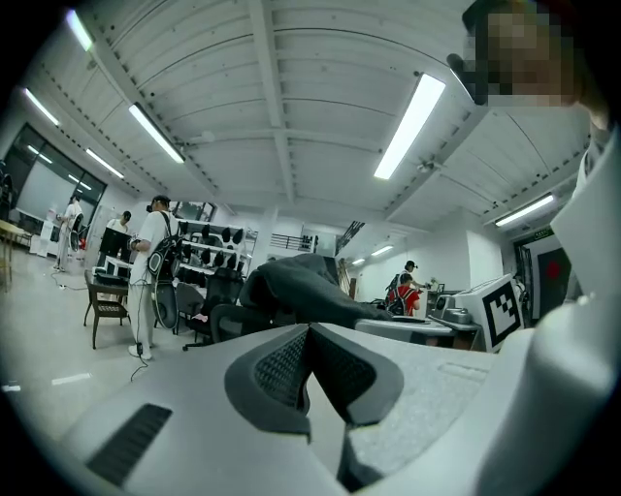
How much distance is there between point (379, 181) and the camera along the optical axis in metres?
2.175

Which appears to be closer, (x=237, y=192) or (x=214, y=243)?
(x=214, y=243)

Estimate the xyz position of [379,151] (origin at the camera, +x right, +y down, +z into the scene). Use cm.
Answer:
(92.2, -129.5, 162.4)

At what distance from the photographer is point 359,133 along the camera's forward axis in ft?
4.722

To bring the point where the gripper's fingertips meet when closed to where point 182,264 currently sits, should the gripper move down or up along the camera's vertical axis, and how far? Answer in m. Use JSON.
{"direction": "down", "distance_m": 0.229}

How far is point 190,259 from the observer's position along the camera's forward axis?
7.623 ft

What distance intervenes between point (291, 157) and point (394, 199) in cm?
200.4

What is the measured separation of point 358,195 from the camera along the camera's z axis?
2655 mm

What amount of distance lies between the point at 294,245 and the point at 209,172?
4.176 m

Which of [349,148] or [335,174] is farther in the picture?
[335,174]

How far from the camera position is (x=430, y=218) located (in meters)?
2.760

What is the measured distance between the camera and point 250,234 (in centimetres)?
260.3

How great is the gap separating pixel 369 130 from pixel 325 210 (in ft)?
5.888

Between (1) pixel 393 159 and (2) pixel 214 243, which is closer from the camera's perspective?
(1) pixel 393 159

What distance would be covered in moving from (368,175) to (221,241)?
275.5 cm

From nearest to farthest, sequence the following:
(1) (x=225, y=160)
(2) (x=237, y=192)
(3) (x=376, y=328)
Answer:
(3) (x=376, y=328) < (1) (x=225, y=160) < (2) (x=237, y=192)

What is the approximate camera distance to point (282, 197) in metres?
3.043

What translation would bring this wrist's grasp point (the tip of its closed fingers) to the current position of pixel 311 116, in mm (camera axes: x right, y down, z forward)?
(15, -1570, 1229)

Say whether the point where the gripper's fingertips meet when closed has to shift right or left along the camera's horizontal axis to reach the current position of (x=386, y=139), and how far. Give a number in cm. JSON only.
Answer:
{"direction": "right", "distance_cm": 92.4}

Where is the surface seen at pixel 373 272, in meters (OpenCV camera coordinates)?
(2.561, 0.953, 5.657)

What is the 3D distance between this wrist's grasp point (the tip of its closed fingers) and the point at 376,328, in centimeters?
7.0

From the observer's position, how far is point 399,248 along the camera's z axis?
421.9cm

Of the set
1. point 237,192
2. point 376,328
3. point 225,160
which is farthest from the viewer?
point 237,192

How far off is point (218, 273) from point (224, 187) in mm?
2193

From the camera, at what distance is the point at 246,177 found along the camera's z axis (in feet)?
8.589

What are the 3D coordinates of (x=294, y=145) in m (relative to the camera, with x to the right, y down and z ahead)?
(-0.216, -1.452, 1.800)

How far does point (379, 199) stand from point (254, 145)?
2.384m
